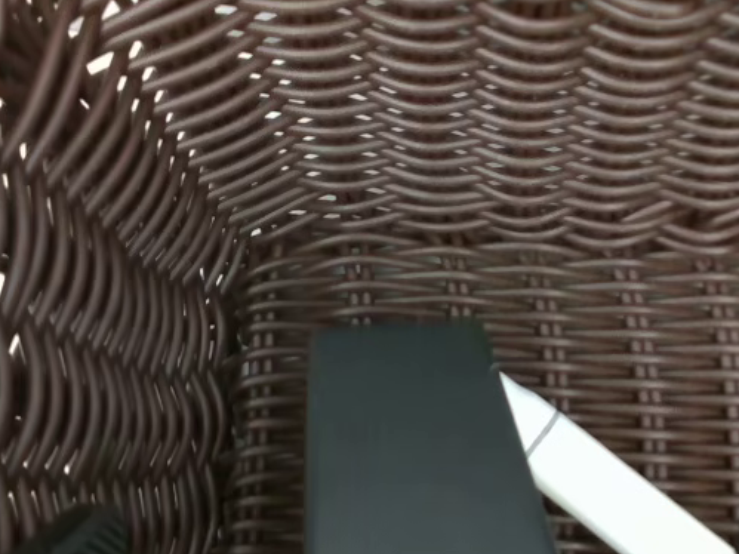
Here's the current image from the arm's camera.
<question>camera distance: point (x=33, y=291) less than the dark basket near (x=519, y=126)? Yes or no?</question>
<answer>yes</answer>
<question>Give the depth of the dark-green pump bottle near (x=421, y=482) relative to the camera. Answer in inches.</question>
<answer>5.1 in</answer>
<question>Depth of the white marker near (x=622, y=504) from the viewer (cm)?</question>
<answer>18.5 cm</answer>
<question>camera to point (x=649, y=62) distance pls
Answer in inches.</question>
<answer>6.7 in</answer>
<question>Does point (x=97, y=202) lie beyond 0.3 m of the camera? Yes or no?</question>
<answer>no</answer>
